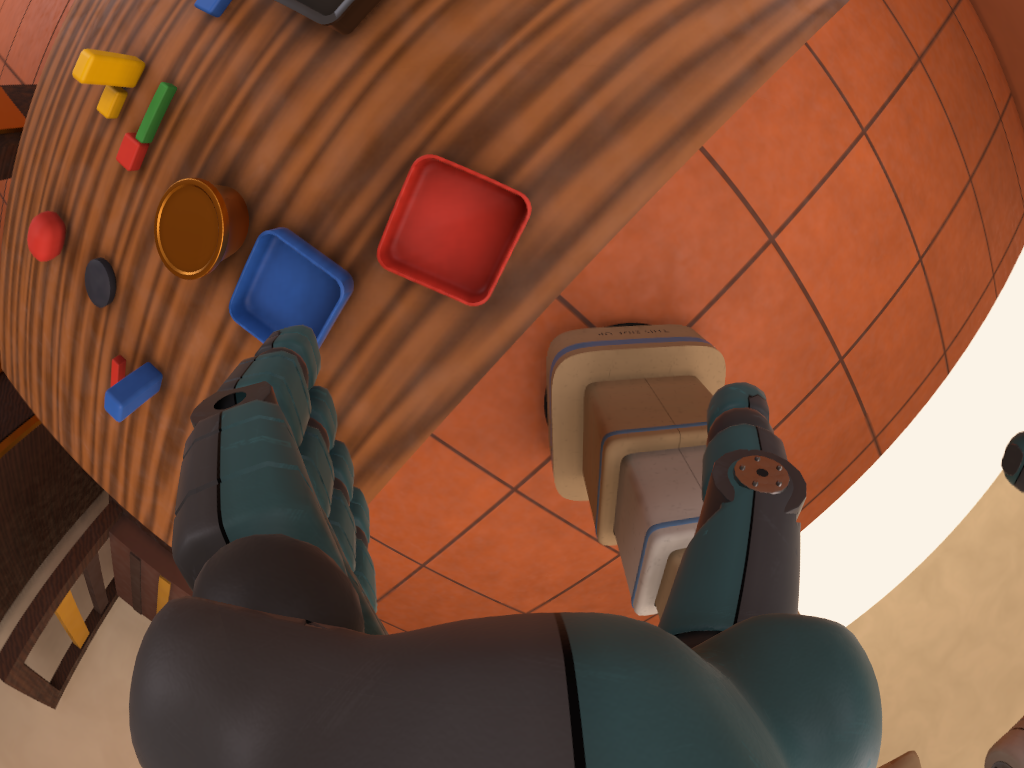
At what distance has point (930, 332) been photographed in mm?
1179

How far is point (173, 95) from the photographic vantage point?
23.5 cm

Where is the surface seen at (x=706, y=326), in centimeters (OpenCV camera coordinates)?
(61.6, -18.2, 119.4)

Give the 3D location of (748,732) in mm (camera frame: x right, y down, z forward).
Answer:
(19, 28, 20)

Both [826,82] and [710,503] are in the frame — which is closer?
[710,503]

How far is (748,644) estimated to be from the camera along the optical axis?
0.131 ft

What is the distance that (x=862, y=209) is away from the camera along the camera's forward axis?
0.98 metres

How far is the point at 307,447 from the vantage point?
12.2 cm

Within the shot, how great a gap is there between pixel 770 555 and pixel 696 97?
1.158 ft

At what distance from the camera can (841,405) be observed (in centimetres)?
133.7

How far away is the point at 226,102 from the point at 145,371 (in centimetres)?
31.6

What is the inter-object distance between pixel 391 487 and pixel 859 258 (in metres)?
1.95

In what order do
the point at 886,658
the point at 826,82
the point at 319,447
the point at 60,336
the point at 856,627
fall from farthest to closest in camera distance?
the point at 856,627
the point at 886,658
the point at 826,82
the point at 60,336
the point at 319,447

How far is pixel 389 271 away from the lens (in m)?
0.31

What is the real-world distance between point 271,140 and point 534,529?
1.55 m

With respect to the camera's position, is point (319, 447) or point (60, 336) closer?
point (319, 447)

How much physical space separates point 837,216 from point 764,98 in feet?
1.56

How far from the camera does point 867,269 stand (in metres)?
1.08

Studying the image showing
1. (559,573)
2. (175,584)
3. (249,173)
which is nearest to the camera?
(249,173)

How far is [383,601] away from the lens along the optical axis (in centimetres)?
182.5

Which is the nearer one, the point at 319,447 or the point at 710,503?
the point at 710,503

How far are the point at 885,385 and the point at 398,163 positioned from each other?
2.04m

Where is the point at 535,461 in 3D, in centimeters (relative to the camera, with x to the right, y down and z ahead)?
(8.2, 27.0, 141.4)
